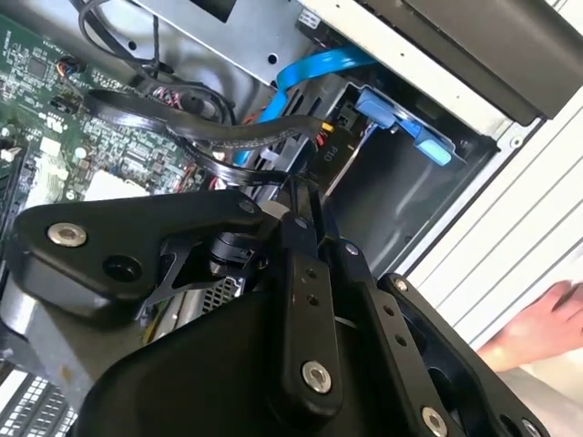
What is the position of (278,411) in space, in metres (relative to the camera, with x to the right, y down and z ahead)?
(-0.002, 0.034, 0.062)

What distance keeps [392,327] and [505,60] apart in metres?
0.11

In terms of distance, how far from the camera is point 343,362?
0.08 meters

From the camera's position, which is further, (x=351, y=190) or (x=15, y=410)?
(x=15, y=410)

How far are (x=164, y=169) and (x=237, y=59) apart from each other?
13.8 cm

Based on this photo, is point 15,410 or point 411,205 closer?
point 411,205

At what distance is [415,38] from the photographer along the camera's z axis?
126mm

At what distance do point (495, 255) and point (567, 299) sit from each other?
10.20 inches

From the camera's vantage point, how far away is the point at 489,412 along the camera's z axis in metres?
0.08

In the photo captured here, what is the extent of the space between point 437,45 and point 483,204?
25.8 cm

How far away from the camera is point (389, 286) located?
0.12m

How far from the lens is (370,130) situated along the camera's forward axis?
0.533 ft

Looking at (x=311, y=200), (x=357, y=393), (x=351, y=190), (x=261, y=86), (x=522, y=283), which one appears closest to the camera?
(x=357, y=393)

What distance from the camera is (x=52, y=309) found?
0.07 m

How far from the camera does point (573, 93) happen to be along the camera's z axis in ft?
0.45

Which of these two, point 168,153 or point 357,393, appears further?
point 168,153

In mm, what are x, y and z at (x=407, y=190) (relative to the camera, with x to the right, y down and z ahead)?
(66, -15, 202)

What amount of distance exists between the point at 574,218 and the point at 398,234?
0.920ft

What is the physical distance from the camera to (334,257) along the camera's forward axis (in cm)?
11.9

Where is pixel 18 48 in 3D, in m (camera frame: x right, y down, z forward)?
(-0.191, -0.119, 0.252)

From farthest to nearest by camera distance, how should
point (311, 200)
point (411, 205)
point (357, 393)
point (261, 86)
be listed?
1. point (261, 86)
2. point (411, 205)
3. point (311, 200)
4. point (357, 393)

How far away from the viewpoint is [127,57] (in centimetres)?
25.9

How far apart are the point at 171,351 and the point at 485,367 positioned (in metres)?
0.08
